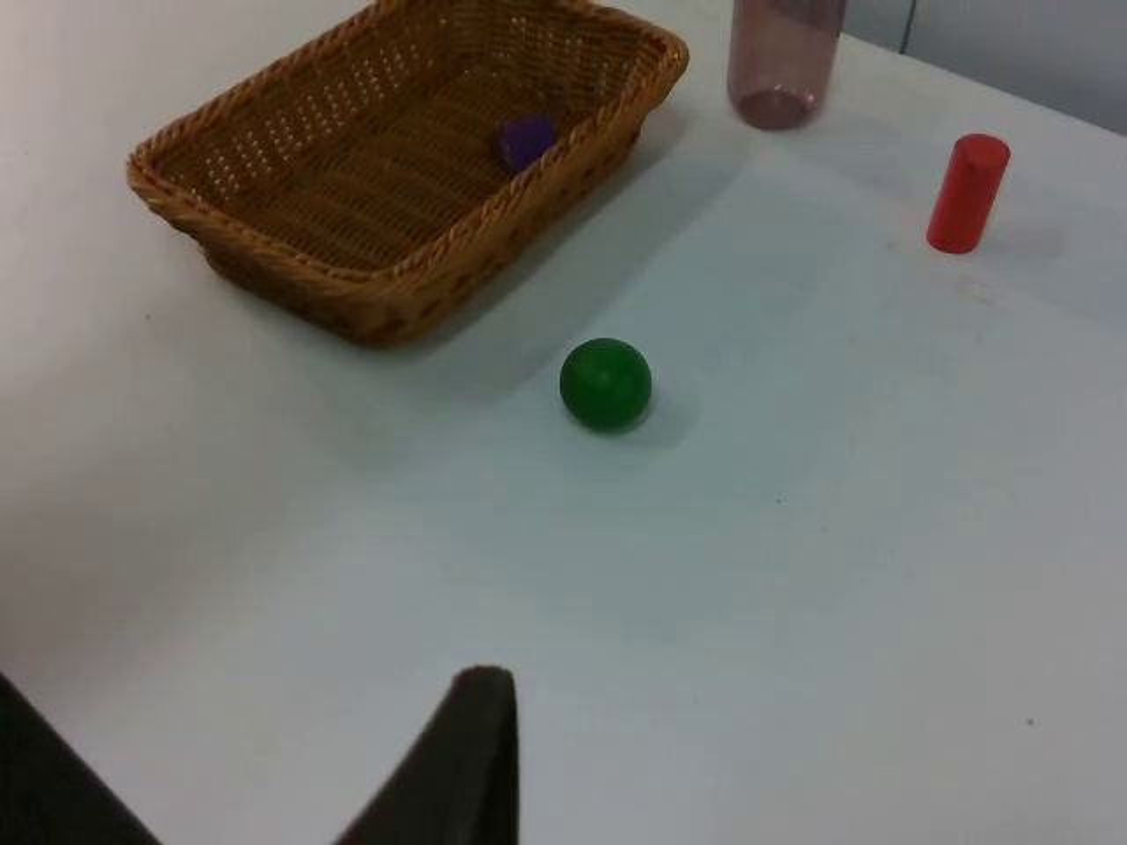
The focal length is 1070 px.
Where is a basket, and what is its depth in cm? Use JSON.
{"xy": [342, 185], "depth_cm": 64.9}
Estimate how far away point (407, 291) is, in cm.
50.4
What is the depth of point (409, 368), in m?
0.557
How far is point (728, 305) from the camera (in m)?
0.589
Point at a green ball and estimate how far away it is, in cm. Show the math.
Pixel: (604, 377)
Endpoints: (605, 338), (605, 430)
Apparent size = 430 − 338 = 92 px
Actual size ≈ 4.4 cm
Depth = focal length × actual size / apparent size = 1070 × 4.4 / 92 = 51.2 cm
